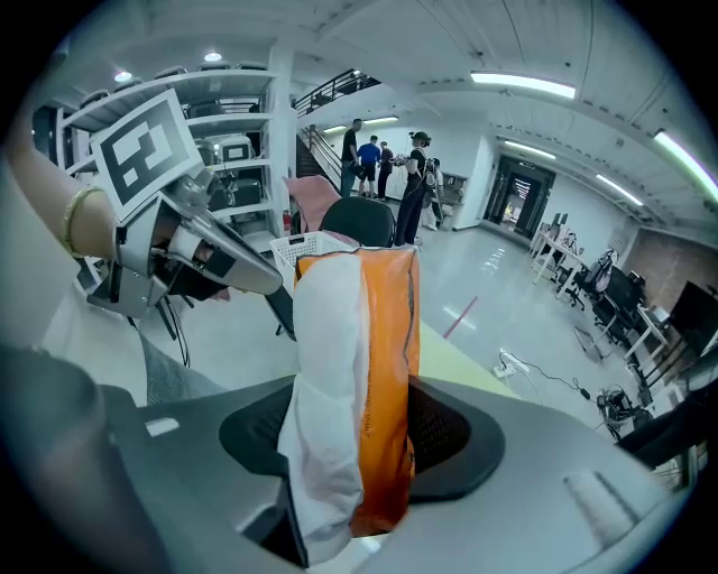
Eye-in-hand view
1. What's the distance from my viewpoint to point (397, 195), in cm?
430.7 cm.
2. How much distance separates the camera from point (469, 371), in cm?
45.8 cm.
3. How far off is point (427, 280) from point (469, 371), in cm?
136.5 cm.
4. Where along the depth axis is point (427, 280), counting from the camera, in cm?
171.6 cm.
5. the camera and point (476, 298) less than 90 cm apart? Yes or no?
No.
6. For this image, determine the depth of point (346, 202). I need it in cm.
73.6 cm.
